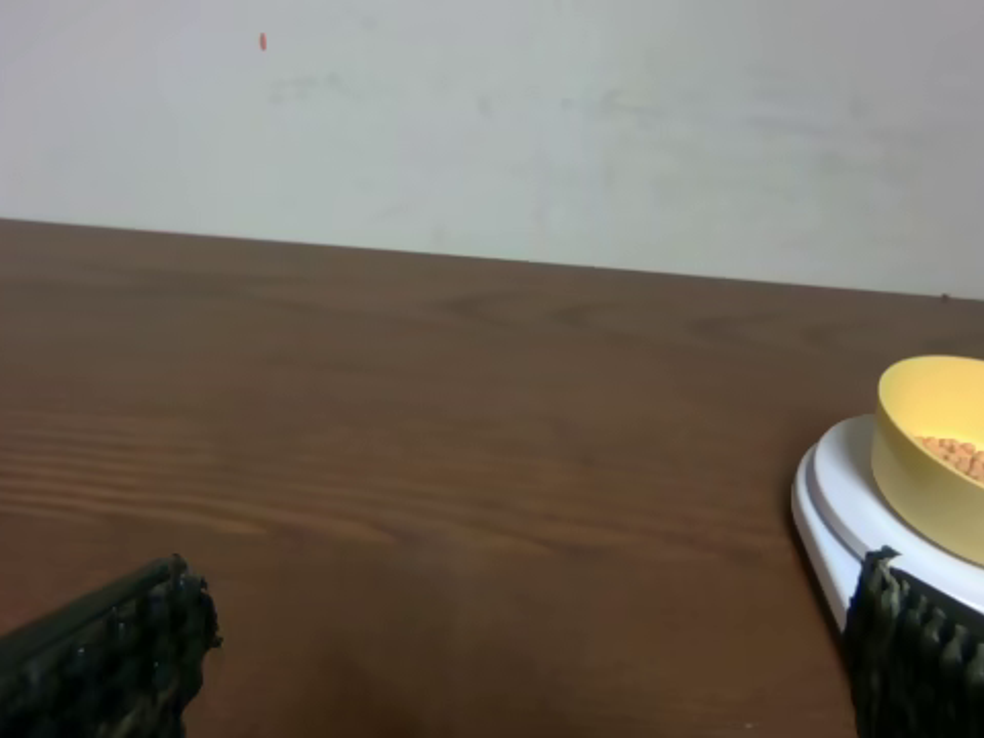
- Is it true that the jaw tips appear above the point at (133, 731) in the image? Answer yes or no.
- Yes.
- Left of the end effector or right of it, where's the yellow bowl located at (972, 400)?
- Right.
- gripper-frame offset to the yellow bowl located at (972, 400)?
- Right by 22.7 centimetres, down by 9.3 centimetres, forward by 23.0 centimetres.
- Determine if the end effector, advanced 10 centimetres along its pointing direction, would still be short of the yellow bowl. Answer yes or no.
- Yes.
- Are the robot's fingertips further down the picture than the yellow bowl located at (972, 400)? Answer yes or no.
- Yes.
